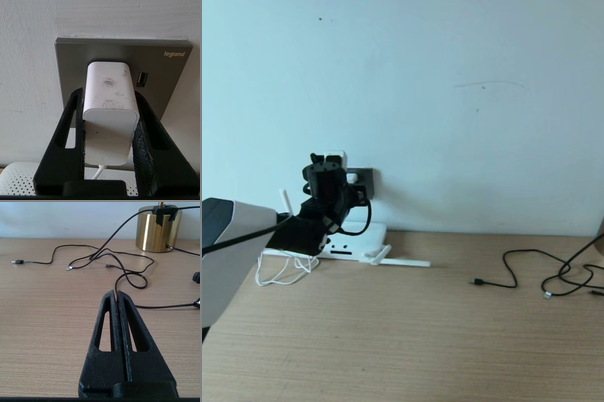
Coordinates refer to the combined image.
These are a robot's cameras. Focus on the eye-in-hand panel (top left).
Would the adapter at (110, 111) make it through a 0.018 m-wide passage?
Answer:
No
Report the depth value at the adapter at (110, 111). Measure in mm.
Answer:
Maybe 93 mm.
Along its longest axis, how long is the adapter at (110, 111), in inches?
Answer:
It's 2.8 in long.
